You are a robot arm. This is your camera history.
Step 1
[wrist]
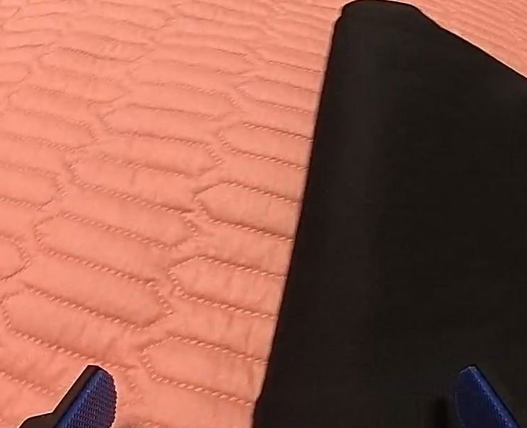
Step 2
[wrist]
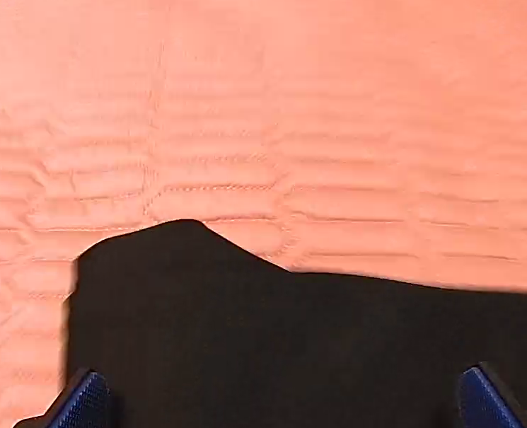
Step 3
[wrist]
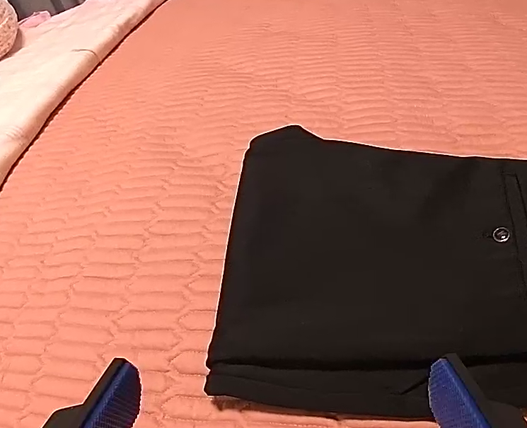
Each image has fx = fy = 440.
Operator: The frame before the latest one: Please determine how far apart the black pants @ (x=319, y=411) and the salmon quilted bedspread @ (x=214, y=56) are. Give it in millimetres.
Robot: Looks like 204mm.
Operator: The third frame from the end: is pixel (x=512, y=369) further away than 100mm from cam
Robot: yep
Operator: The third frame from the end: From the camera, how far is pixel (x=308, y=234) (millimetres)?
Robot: Roughly 162mm.
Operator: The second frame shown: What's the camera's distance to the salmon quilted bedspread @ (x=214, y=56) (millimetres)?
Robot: Its depth is about 249mm.
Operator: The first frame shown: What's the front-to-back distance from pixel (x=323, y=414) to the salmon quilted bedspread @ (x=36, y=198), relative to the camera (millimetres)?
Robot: Roughly 52mm farther from the camera.
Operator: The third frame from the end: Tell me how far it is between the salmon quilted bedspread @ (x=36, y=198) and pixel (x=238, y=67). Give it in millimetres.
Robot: roughly 126mm
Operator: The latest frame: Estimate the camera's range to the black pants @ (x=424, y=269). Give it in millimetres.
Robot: 286mm, roughly.
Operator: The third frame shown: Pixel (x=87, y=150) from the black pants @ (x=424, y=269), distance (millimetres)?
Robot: Roughly 444mm in a straight line.
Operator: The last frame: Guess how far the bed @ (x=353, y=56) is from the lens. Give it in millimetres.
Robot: The camera is 584mm from the bed @ (x=353, y=56).
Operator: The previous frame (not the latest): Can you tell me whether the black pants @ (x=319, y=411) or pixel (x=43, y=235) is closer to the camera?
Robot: The black pants @ (x=319, y=411), by the look of it.
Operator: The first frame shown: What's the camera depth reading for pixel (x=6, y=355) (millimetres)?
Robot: The camera is 141mm from pixel (x=6, y=355).
